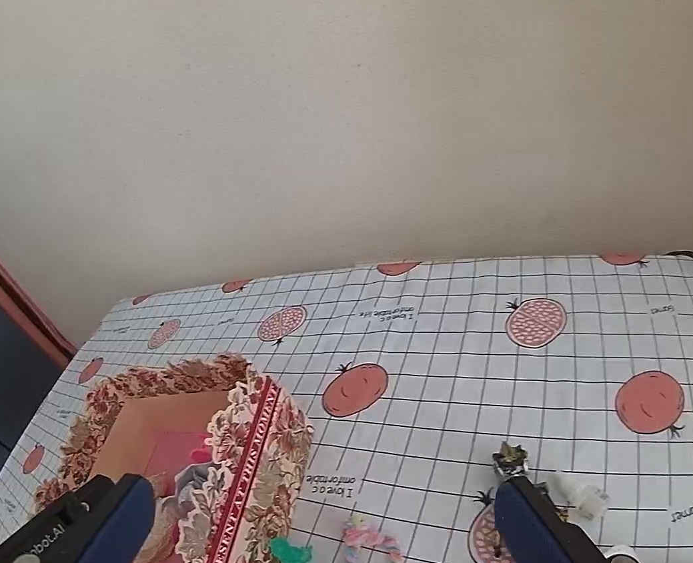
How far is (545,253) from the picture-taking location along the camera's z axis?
0.524 metres

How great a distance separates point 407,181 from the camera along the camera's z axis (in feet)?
1.772

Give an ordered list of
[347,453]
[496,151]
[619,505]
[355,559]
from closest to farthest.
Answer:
[619,505]
[355,559]
[347,453]
[496,151]

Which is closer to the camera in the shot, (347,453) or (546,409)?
(546,409)

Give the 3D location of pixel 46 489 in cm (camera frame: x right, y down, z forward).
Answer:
(-30.4, 19.5, 29.2)

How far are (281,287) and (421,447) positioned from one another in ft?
1.181

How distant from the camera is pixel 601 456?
259 mm

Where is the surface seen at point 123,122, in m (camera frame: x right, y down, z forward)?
(-0.382, -0.301, 0.614)

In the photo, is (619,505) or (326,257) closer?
(619,505)

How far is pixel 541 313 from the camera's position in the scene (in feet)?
1.302

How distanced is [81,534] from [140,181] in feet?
2.493

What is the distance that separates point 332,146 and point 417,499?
1.451ft

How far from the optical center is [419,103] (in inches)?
18.23

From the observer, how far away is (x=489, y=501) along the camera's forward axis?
0.270m

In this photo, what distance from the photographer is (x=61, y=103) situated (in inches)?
24.13

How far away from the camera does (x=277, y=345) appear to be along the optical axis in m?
0.518

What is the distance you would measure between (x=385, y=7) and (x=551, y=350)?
40.6cm

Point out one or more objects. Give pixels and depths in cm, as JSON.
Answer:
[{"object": "dark figurine", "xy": [511, 461], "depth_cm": 25.6}, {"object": "floral cardboard box", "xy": [241, 528], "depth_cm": 25.1}]
